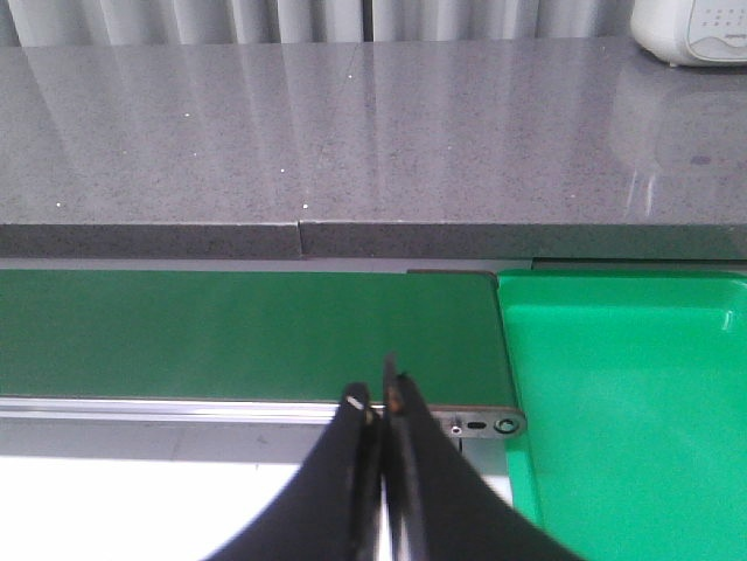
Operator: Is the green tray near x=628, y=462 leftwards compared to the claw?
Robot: No
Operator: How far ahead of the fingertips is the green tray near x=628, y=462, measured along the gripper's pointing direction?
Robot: 254 millimeters or so.
